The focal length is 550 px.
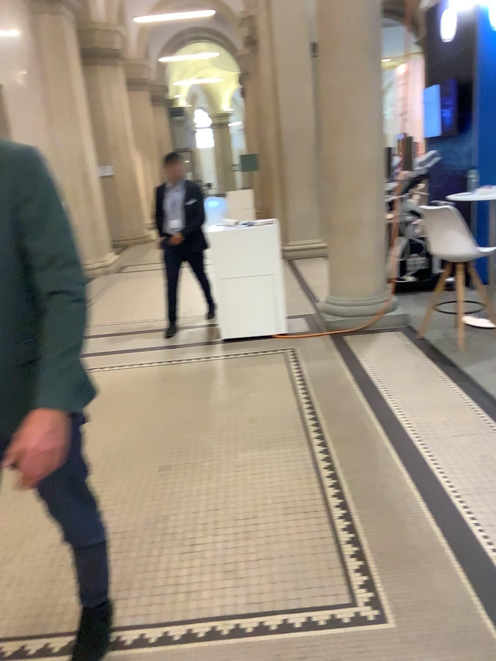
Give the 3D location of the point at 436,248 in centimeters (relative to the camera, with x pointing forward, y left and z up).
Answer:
(411, -140, 60)

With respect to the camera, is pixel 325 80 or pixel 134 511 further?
pixel 325 80

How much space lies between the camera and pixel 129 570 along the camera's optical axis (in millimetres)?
2150

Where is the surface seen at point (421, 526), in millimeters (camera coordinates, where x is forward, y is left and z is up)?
(2219, -695, -801)

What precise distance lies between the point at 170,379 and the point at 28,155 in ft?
9.54

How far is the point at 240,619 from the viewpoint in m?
1.86

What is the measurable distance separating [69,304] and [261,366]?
9.83ft

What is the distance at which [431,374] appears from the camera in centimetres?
376

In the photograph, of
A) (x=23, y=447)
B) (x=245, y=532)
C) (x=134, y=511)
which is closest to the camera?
(x=23, y=447)

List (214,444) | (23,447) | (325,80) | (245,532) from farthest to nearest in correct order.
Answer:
(325,80), (214,444), (245,532), (23,447)

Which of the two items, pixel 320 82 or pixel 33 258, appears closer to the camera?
pixel 33 258

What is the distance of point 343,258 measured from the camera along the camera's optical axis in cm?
484

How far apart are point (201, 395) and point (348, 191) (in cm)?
218

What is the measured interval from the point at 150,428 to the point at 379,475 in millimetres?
1429

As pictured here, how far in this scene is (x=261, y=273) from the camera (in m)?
4.75

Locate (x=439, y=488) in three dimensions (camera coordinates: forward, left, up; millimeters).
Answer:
(2465, -853, -716)

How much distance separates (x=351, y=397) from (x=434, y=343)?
1189mm

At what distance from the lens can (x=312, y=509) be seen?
2.42 metres

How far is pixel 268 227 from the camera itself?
4703mm

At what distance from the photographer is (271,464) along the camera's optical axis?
2816mm

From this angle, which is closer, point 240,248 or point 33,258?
point 33,258

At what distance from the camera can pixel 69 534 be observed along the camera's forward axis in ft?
5.32

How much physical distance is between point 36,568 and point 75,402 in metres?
1.34
